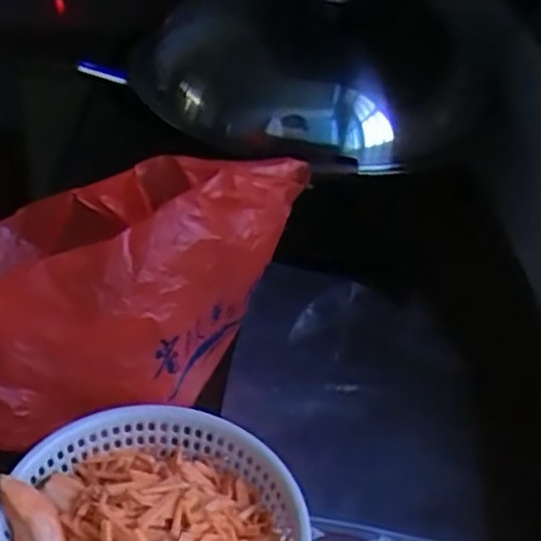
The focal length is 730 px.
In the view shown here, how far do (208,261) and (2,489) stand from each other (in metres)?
0.24

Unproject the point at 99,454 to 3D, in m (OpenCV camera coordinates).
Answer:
(-0.139, 0.149, 0.579)

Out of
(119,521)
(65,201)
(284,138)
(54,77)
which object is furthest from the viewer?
(54,77)

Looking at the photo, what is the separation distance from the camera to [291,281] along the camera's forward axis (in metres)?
0.84

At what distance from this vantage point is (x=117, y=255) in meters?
0.57

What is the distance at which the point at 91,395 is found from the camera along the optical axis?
0.60 metres

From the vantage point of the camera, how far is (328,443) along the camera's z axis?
67.1 centimetres

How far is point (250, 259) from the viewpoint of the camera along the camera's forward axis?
64.5cm

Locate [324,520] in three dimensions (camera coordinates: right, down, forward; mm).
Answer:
(44, 207, 599)

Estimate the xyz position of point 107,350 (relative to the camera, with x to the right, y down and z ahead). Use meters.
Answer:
(-0.132, 0.065, 0.583)

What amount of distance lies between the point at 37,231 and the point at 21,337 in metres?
0.12

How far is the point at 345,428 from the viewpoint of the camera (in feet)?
2.26

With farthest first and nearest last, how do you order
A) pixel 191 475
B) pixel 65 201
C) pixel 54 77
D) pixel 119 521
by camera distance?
1. pixel 54 77
2. pixel 65 201
3. pixel 191 475
4. pixel 119 521

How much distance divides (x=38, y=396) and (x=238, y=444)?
0.568ft

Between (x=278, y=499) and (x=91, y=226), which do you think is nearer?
(x=278, y=499)

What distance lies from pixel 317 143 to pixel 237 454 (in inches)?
13.83

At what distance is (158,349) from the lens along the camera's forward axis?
0.60 meters

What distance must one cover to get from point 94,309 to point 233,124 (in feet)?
1.09

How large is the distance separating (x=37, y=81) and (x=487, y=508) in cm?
139.3

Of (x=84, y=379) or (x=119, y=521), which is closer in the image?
(x=119, y=521)

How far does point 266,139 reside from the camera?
0.79 metres

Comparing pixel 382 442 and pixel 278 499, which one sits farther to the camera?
pixel 382 442

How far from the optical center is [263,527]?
0.53 metres
